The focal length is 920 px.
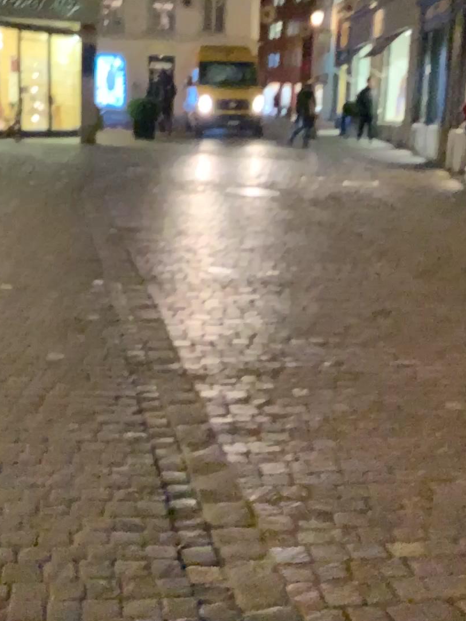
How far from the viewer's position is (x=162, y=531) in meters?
2.77

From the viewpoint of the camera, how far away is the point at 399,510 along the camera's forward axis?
2985mm

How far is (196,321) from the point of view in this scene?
16.4 ft

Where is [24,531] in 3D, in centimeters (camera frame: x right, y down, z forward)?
(-61, 64, 269)

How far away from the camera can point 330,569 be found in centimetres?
261

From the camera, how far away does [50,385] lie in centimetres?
391

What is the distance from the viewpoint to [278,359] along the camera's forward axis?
4.45m

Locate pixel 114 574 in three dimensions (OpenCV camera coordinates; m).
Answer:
(-0.32, 0.72, 2.50)

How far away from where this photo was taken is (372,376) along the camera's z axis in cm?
428

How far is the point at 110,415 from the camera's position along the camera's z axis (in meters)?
3.65

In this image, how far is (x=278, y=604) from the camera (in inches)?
95.5
